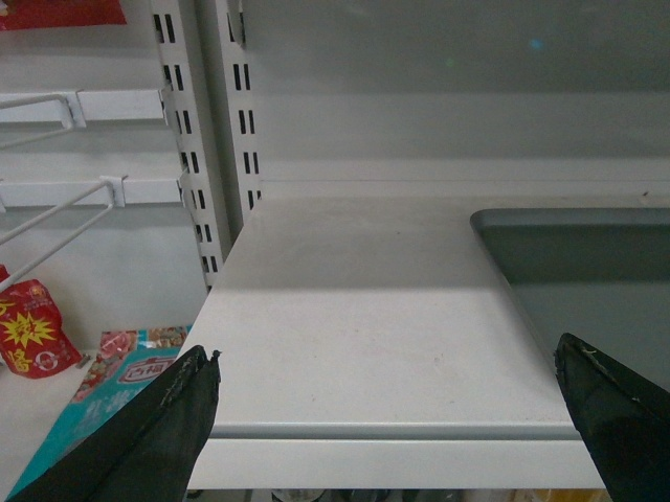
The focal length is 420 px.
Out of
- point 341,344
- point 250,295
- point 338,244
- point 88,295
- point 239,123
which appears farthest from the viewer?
point 88,295

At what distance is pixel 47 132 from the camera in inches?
19.38

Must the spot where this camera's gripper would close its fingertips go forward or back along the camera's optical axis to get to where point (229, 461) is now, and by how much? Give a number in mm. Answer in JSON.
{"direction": "forward", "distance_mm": 135}

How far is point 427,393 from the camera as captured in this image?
25.7cm

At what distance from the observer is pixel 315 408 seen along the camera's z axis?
0.249 metres

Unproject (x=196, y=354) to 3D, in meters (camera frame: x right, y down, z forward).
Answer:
(-0.031, 0.021, 0.091)

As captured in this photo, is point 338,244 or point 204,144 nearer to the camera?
point 338,244

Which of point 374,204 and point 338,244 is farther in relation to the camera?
point 374,204

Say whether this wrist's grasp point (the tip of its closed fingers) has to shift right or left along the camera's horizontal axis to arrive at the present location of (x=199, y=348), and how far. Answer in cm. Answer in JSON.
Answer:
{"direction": "left", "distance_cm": 4.0}

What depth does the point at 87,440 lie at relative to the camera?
0.070 metres

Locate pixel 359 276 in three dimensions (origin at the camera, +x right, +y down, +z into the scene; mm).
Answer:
(17, 17, 379)

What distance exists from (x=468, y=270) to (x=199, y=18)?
394 millimetres

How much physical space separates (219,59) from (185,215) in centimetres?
20.2

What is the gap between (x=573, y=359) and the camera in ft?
0.307

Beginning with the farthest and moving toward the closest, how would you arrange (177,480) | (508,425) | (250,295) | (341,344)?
(250,295)
(341,344)
(508,425)
(177,480)

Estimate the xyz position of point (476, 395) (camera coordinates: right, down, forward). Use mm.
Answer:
(83, 84, 254)

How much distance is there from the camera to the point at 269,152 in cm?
52.2

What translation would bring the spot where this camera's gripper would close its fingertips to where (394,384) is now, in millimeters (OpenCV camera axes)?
(25, 57, 164)

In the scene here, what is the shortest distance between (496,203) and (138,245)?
1.560 ft

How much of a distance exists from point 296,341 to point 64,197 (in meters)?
0.404

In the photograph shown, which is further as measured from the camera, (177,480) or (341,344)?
(341,344)

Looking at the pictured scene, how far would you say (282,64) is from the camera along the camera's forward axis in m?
0.474

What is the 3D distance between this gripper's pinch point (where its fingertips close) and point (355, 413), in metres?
0.161

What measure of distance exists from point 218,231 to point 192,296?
0.113m

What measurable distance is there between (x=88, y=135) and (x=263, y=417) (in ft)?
1.404

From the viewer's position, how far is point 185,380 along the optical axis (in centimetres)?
8.4

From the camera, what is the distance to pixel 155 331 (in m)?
0.634
